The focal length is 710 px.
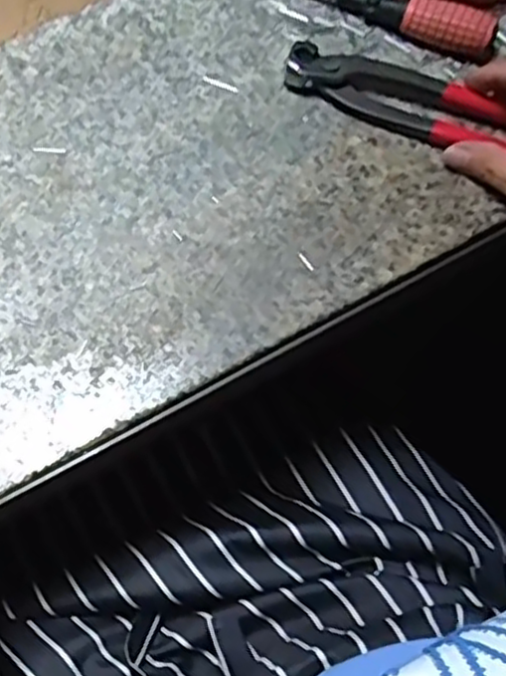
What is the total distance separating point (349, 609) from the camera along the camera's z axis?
18.57 inches

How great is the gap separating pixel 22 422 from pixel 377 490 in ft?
0.942

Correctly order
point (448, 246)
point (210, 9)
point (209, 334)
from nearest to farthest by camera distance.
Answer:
1. point (209, 334)
2. point (448, 246)
3. point (210, 9)

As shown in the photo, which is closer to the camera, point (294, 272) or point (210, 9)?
point (294, 272)

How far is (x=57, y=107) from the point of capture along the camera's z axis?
454mm

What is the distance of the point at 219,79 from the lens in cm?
47.5

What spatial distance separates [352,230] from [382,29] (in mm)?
140

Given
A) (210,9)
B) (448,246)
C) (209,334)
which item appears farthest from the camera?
(210,9)

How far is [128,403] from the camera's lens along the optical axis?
1.245 ft

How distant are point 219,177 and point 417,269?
12.7 centimetres

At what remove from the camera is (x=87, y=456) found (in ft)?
1.207

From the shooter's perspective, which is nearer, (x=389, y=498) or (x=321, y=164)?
(x=321, y=164)

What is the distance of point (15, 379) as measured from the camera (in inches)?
14.90

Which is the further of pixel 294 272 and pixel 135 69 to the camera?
pixel 135 69

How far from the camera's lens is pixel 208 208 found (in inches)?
17.20

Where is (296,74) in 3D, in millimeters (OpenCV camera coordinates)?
(23, -152, 468)

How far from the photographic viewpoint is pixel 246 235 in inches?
17.00

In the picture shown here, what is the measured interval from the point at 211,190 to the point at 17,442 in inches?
7.37

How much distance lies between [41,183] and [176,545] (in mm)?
249

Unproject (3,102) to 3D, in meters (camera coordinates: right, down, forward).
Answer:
(-0.154, -0.141, 0.452)

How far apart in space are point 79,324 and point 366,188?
7.38 inches

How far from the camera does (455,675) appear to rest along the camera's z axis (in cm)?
26.4

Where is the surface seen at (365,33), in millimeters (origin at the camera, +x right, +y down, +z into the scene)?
(66, -184, 500)
